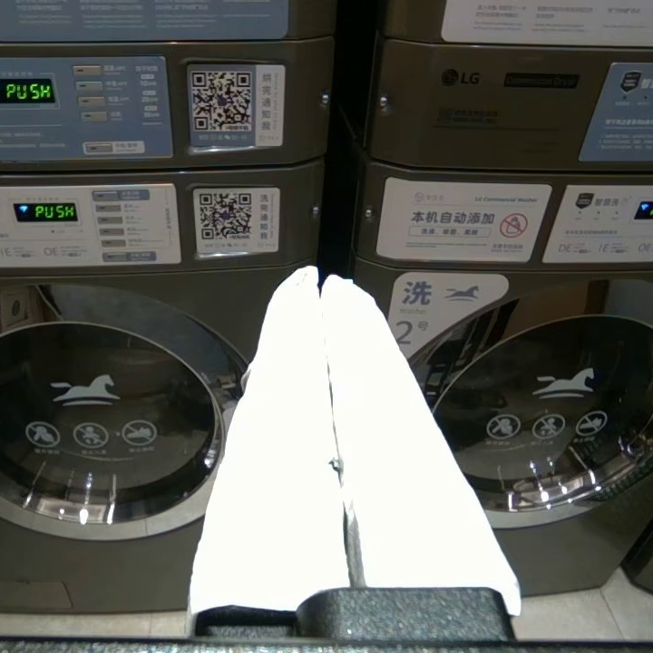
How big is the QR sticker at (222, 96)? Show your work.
Real size: about 5.9 cm
Endpoints: (222, 71), (222, 131)
Size in pixels = 131 - 71 = 60 px
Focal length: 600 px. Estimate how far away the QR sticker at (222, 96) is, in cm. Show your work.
Depth = focal length * real size / size in pixels = 600 * 5.9 / 60 = 59.0 cm
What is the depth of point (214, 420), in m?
0.930
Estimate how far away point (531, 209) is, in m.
0.702
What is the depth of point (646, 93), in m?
0.619
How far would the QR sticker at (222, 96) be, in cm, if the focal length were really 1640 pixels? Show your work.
Depth = focal length * real size / size in pixels = 1640 * 5.9 / 60 = 161.3 cm
